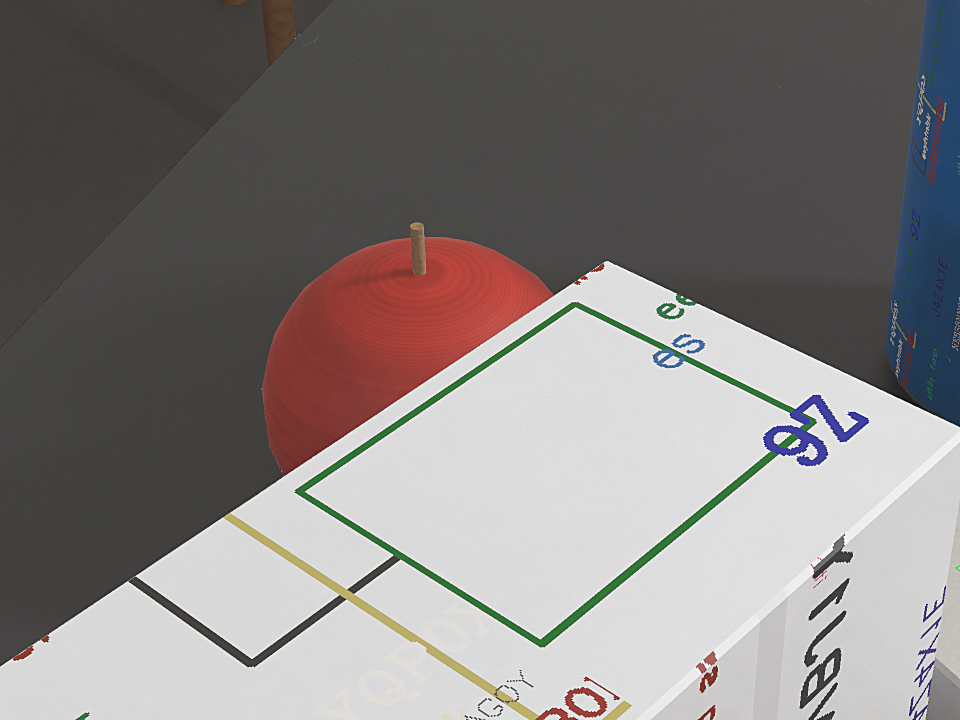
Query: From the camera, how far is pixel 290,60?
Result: 550 mm.
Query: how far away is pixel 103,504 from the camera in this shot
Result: 400 mm.
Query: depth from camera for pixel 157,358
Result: 439 mm.
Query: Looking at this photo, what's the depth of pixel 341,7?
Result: 575 mm.
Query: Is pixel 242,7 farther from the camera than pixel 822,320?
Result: Yes.
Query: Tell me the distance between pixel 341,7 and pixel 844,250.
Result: 185 mm.
